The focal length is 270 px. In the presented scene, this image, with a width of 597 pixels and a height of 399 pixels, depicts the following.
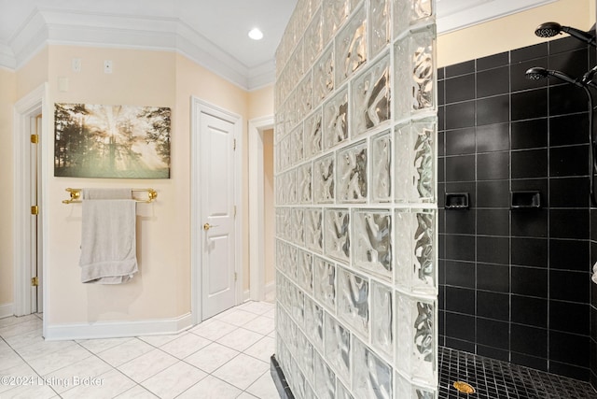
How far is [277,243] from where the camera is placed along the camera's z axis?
1.55m

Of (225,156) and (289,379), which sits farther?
(225,156)

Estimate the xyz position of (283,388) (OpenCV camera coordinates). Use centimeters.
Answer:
(-8, 96, 139)

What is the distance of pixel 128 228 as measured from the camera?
84.4 inches

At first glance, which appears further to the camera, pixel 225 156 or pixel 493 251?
pixel 225 156

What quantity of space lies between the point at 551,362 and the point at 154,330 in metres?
2.73

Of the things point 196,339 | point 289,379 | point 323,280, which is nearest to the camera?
point 323,280

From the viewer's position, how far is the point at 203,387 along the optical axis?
1587mm

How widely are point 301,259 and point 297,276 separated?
0.34 feet

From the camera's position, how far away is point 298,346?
122cm

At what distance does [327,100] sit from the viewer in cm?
92

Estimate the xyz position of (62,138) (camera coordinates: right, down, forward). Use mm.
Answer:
(-1818, -468, 2111)

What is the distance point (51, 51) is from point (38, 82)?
0.36 m

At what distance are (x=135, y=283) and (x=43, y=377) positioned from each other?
0.72 m

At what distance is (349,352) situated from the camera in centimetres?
80

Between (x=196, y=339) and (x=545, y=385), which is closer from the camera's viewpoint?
(x=545, y=385)

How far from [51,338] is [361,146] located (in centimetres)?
274

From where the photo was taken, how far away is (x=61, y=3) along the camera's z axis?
1973mm

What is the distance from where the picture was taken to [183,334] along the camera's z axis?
7.36 ft

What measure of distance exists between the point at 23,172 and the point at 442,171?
367 centimetres

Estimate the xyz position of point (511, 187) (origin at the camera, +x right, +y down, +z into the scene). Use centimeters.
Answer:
(135, -8, 173)

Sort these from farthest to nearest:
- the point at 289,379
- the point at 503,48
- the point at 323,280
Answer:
1. the point at 503,48
2. the point at 289,379
3. the point at 323,280

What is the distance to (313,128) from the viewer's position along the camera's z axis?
3.44 feet
